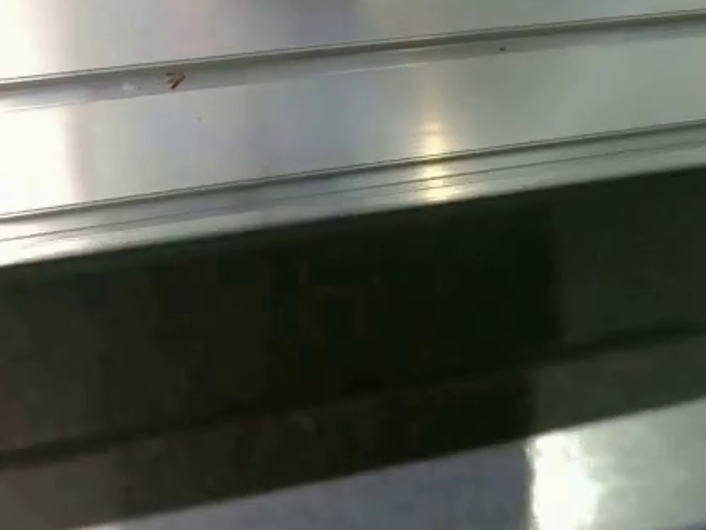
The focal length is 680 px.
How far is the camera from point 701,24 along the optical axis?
0.245 m

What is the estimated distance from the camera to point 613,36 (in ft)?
0.781

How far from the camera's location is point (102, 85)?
7.81 inches

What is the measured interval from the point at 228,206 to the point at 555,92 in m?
0.118

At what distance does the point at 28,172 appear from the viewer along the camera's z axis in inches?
7.57

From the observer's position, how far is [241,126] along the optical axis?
21.0 centimetres

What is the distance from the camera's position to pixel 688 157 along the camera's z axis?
0.786 ft

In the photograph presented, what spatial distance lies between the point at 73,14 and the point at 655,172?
0.196m

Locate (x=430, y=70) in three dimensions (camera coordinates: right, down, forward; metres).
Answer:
(0.026, -0.065, 0.225)

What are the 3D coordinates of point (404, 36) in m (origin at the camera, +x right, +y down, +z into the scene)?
(0.016, -0.073, 0.216)

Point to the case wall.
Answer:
(326,343)

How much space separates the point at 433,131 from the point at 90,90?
10.8 cm

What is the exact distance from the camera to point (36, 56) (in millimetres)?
191

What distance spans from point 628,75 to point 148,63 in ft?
0.534

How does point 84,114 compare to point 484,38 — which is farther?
point 484,38

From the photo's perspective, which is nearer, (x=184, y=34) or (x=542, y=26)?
(x=184, y=34)

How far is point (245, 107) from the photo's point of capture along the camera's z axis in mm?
211

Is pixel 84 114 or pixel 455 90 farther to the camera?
pixel 455 90
